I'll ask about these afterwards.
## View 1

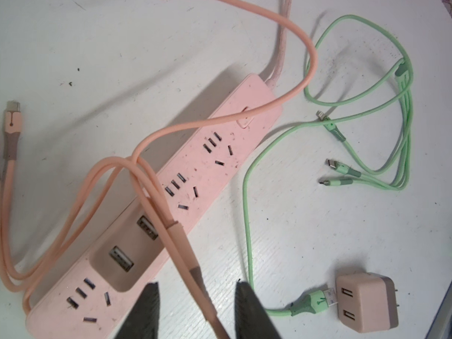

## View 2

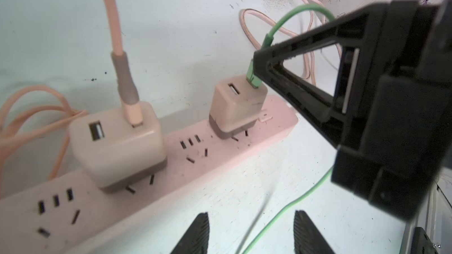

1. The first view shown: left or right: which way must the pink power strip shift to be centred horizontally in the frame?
Right
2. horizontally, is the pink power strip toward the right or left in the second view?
Left
